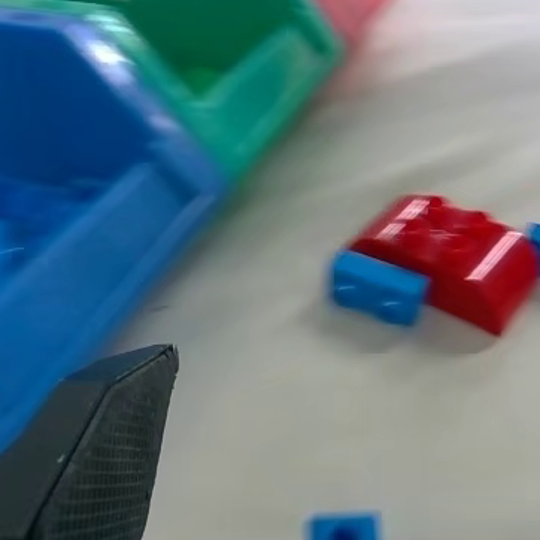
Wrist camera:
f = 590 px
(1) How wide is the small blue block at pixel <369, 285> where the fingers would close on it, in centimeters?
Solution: 1.7 centimeters
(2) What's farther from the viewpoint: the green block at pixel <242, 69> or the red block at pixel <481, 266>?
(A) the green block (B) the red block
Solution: (A) the green block
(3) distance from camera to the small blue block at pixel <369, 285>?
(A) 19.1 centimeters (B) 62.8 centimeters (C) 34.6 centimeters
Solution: (A) 19.1 centimeters
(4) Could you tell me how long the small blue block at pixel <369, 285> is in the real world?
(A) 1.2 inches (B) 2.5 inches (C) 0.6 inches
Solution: (A) 1.2 inches
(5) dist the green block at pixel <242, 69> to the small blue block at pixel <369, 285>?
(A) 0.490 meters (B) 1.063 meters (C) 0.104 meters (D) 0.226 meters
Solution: (C) 0.104 meters
